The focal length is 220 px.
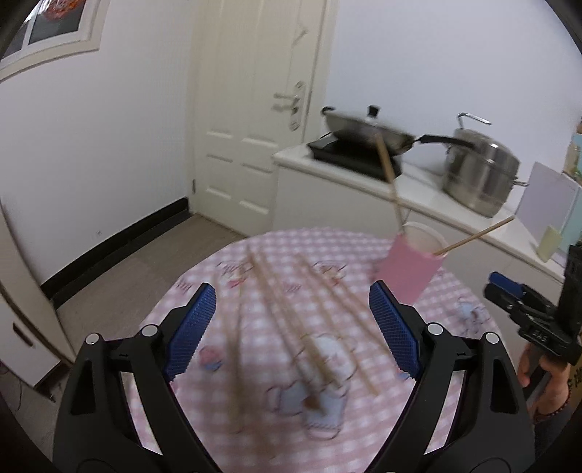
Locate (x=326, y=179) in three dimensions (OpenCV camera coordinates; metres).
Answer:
(0.089, -0.119, 0.577)

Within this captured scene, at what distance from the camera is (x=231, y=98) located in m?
1.123

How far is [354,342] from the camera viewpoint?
24.5 centimetres

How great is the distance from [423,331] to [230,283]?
0.903 feet

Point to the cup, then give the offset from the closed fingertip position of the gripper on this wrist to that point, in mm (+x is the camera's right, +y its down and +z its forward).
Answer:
(409, 271), offset (153, 26, 130)

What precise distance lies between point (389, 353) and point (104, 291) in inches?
54.02

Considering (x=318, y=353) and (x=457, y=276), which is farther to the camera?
(x=457, y=276)

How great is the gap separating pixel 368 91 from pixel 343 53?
0.215m

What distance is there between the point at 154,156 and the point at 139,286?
837mm

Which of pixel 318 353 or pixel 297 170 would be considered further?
pixel 297 170

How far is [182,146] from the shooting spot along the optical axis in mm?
1428

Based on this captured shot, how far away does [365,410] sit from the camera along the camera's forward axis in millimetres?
168

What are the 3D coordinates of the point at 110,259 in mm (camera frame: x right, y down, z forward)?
(-1176, 226, 1089)

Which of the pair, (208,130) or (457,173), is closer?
(457,173)

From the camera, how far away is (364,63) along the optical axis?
76.1 cm

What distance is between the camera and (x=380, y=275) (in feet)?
1.026

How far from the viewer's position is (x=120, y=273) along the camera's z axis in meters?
1.041

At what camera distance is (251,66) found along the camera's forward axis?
3.219 feet
